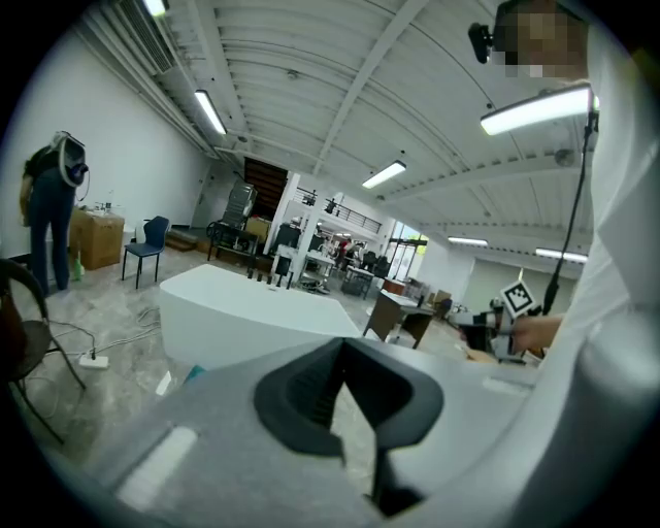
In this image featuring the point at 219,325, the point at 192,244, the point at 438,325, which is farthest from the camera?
the point at 438,325

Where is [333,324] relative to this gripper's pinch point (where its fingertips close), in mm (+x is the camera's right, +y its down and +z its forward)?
(-8, 393, 989)

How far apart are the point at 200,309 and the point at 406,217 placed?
4.71m

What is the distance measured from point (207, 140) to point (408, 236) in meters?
6.08

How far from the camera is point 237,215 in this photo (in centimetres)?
312.1

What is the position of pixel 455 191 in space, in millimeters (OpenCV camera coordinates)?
(2095, -1248, 2143)

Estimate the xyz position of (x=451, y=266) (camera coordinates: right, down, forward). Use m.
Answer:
(3.840, 0.100, 4.397)

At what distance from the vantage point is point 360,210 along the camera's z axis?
5.14m

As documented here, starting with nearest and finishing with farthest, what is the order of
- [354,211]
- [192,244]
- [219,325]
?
1. [219,325]
2. [192,244]
3. [354,211]

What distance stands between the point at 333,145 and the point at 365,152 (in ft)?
1.78

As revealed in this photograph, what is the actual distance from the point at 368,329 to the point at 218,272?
1.91m

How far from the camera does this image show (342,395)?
3.404ft

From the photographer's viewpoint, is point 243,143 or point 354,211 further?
point 354,211

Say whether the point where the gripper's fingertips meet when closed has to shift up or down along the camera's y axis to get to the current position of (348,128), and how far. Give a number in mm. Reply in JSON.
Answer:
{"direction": "up", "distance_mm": 1923}

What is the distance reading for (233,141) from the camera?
2.48 m

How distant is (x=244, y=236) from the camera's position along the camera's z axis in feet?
9.31

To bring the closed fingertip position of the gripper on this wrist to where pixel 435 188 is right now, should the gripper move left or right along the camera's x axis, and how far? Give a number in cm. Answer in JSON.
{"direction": "right", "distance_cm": 163.7}

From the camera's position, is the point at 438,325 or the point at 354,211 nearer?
the point at 438,325

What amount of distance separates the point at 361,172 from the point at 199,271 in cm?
306.5

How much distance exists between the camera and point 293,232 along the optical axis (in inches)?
142.74

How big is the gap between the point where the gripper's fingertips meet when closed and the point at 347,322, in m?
1.17

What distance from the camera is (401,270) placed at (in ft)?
16.26

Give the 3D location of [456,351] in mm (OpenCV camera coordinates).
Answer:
(2352, 1685, 2298)

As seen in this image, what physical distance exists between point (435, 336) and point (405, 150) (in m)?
3.50

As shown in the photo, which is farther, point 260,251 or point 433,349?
point 260,251

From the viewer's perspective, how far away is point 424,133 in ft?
4.52

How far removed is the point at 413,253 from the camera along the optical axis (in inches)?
187.52
